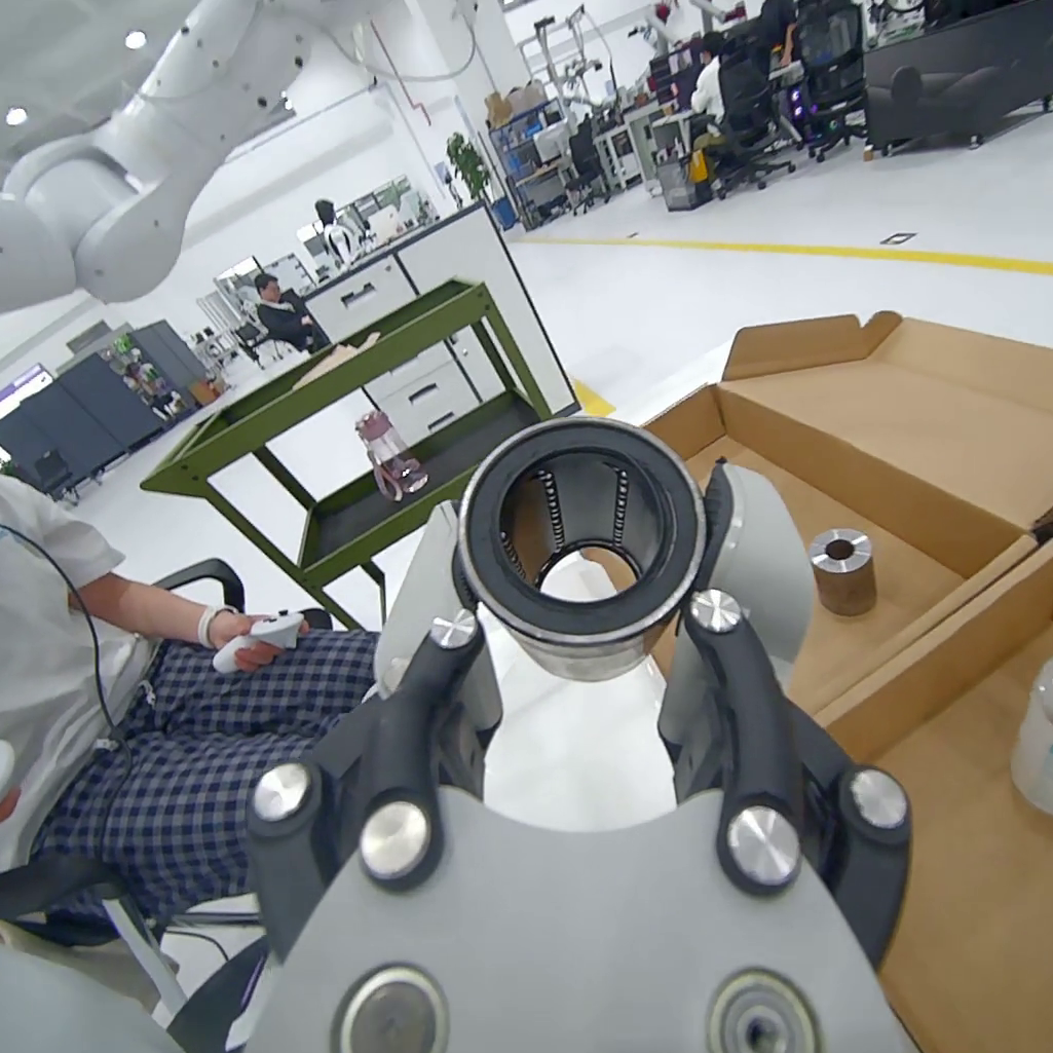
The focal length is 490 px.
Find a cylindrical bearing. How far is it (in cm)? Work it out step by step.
Pixel: (842, 552)
Edges: (837, 529), (848, 616)
Span in pixels = sqrt((848 - 837)^2 + (616 - 529)^2) = 88 px
Physical span: about 6.1 cm
Depth = focal length * physical span / span in pixels = 490 * 6.1 / 88 = 34.0 cm
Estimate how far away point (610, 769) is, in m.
0.337
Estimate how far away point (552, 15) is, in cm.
528.3
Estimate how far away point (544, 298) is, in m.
3.992
